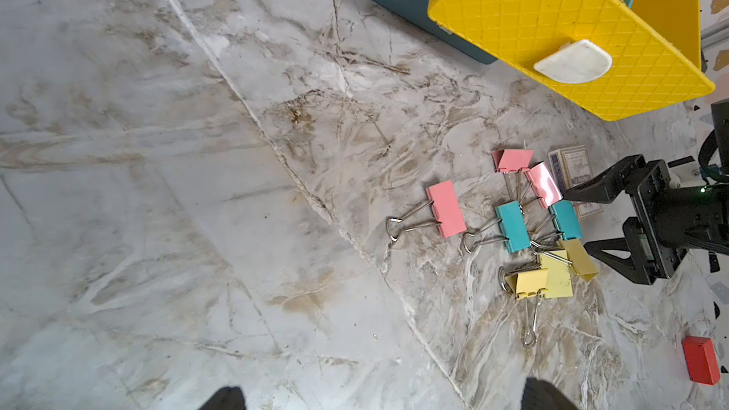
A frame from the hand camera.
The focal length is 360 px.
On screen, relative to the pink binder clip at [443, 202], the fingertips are lower.
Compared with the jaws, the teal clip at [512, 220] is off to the right.
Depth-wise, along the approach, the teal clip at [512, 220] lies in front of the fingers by 0.286 m.
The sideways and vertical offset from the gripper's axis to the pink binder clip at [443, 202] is 0.058 m right and 0.079 m down.
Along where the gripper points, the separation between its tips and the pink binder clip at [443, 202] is 0.257 m.
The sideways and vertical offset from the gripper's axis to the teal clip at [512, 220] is 0.140 m right and 0.115 m down.
